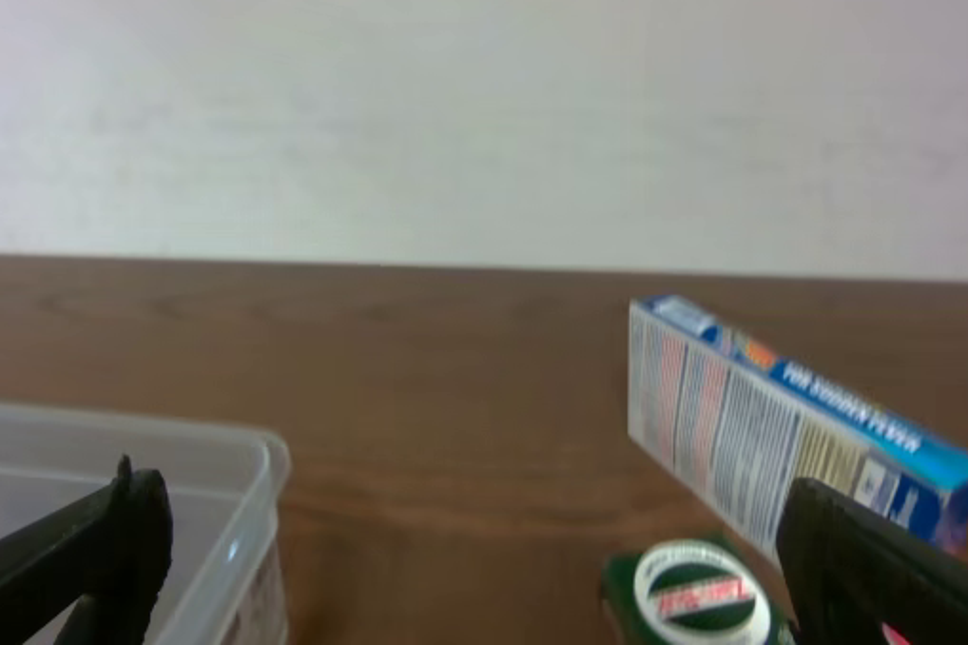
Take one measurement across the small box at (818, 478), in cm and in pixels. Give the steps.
Physical span ≈ 16.9 cm
Opposite edges: (631, 378), (951, 549)
Span in pixels = √((951 − 631)² + (549 − 378)²) = 363 px
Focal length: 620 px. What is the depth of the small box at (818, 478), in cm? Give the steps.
Depth = focal length × physical span ÷ span in pixels = 620 × 16.9 ÷ 363 = 28.9 cm
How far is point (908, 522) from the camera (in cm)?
22.8
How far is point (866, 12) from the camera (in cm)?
49.1
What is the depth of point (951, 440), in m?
0.391
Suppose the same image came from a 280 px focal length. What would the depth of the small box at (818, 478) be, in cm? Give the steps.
Depth = focal length × physical span ÷ span in pixels = 280 × 16.9 ÷ 363 = 13.0 cm
